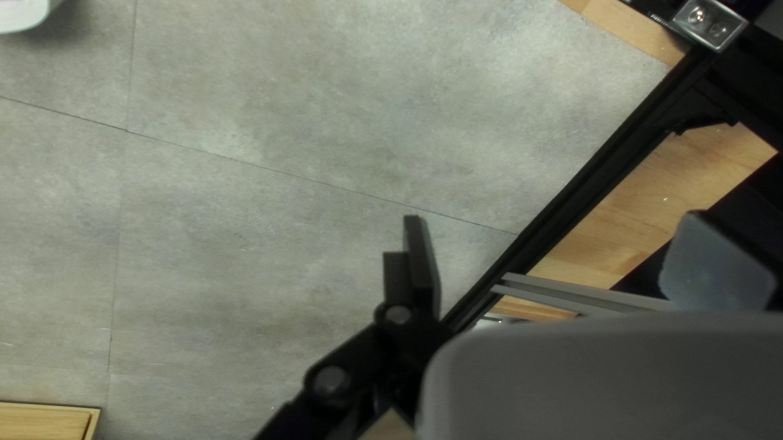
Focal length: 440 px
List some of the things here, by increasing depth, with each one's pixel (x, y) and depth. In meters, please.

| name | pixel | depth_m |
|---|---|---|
| black metal frame | [743, 83] | 0.239 |
| wooden board | [644, 24] | 0.254 |
| metal bracket | [693, 110] | 0.265 |
| metal bracket | [586, 300] | 0.307 |
| wooden board | [693, 170] | 0.347 |

